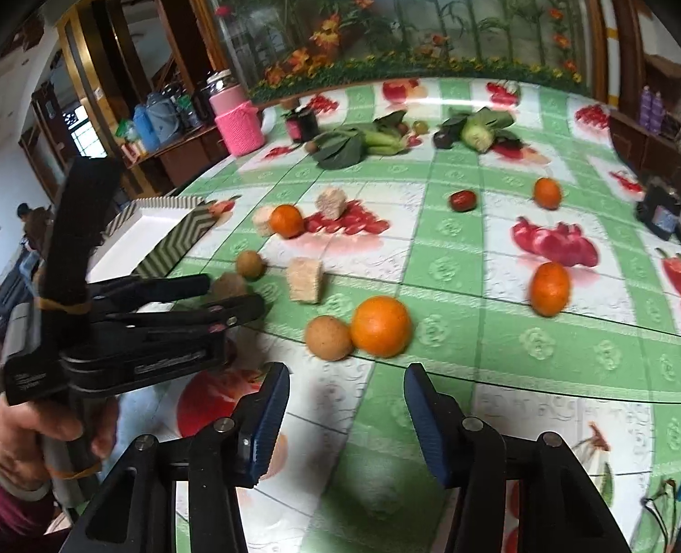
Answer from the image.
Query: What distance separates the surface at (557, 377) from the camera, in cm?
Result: 11.8 cm
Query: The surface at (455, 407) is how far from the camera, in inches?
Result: 3.1 in
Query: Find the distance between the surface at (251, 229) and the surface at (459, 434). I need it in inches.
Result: 10.9 in
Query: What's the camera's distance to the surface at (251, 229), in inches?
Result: 11.4 in
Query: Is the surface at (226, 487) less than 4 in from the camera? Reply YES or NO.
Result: YES
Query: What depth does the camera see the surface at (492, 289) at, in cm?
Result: 17.2 cm
